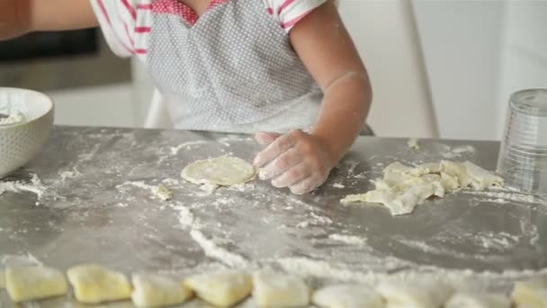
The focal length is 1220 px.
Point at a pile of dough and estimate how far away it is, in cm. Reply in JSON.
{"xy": [424, 184], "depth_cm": 120.1}
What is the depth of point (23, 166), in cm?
127.4
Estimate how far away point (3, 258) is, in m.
1.090
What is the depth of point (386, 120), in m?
1.590
